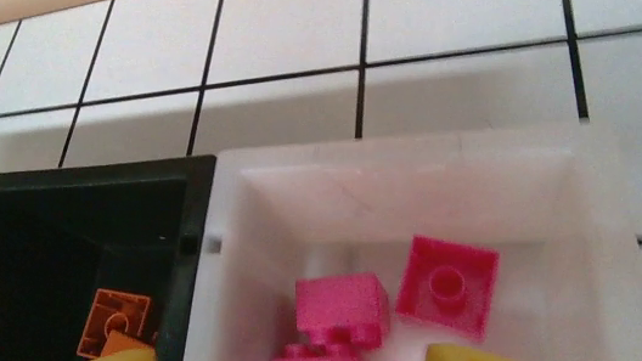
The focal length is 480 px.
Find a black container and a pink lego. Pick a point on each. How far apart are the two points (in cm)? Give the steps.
Black container: pixel (49, 236), depth ≈ 23.5 cm
Pink lego: pixel (449, 278), depth ≈ 17.9 cm
Difference in the image plane ≈ 17.7 cm
Depth difference = 23.5 − 17.9 = 5.6 cm
Distance = √(difference in the image plane² + depth difference²) = √(17.7² + 5.6²) = 18.6 cm
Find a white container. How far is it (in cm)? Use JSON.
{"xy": [297, 212], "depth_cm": 18.4}
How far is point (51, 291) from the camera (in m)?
0.236
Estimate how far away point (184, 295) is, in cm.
15.5
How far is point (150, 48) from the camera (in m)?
0.332
